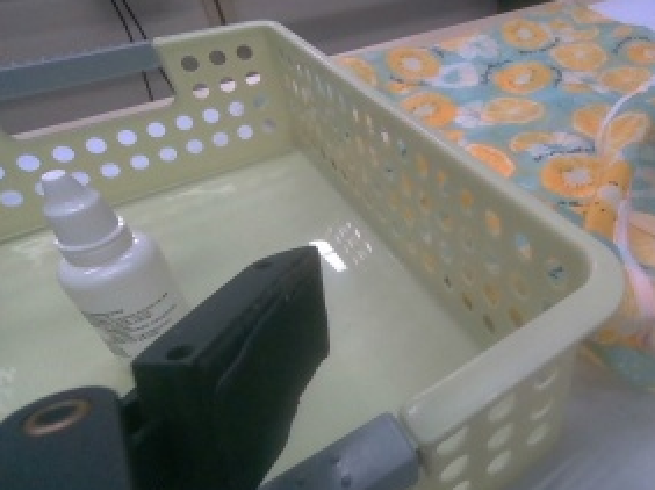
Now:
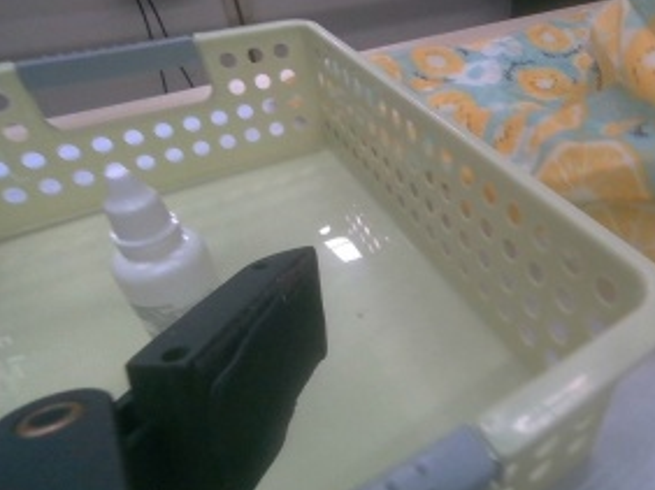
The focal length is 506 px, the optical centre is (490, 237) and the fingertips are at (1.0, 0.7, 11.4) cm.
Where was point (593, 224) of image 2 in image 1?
[543, 207]
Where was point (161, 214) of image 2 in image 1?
[106, 217]
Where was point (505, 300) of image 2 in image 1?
[466, 291]
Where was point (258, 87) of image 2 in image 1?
[223, 90]
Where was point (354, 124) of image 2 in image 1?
[321, 124]
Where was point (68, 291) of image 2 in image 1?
[33, 299]
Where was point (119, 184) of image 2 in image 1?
[61, 187]
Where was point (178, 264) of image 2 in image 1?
[127, 268]
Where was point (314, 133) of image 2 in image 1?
[284, 135]
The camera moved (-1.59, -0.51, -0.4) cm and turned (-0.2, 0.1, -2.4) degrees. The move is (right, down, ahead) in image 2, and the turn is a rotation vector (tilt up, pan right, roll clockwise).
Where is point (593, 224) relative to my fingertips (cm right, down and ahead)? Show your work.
Match in image 1: (543, 207)
Lens distortion: small
Without the rotation = (543, 207) rotated by (0.2, -0.1, 2.4) degrees = (543, 207)
Parallax in x = 543 − 593 = -50 px
Pixels from centre = 543 − 490 = 53 px
Depth = (focal length × move right − pixels from centre × move ahead) / parallax = (506 × (-1.59) − 53 × (-0.4)) / (-50) = (-804.54 − (-21.2)) / (-50) = -783.34 / (-50) = 15.7 cm
Right of the camera = (x − centre x) × depth / focal length = (593 − 490) × 15.7 / 506 = 3.2 cm
Down from the camera = (y − centre y) × depth / focal length = (224 − 237) × 15.7 / 506 = -0.4 cm
Offset = (right, down, depth) − fingertips = (3.2, -0.4, 15.7) − (1.0, 0.7, 11.4) = (2.2, -1.1, 4.3) cm
If I closed now, would that point be between the fingertips? no
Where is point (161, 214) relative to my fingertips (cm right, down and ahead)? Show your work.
Match in image 1: (106, 217)
Lens distortion: small
Without the rotation = (106, 217) rotated by (0.2, -0.1, 2.4) degrees = (106, 199)
Parallax in x = 106 − 161 = -55 px
Pixels from centre = 106 − 490 = -384 px
Depth = (focal length × move right − pixels from centre × move ahead) / parallax = (506 × (-1.59) − (-384) × (-0.4)) / (-55) = (-804.54 − 153.6) / (-55) = -958.14 / (-55) = 17.4 cm
Right of the camera = (x − centre x) × depth / focal length = (161 − 490) × 17.4 / 506 = -11.3 cm
Down from the camera = (y − centre y) × depth / focal length = (214 − 237) × 17.4 / 506 = -0.8 cm
Offset = (right, down, depth) − fingertips = (-11.3, -0.8, 17.4) − (1.0, 0.7, 11.4) = (-12.3, -1.5, 6.0) cm
If I closed now, would that point be between the fingertips? no
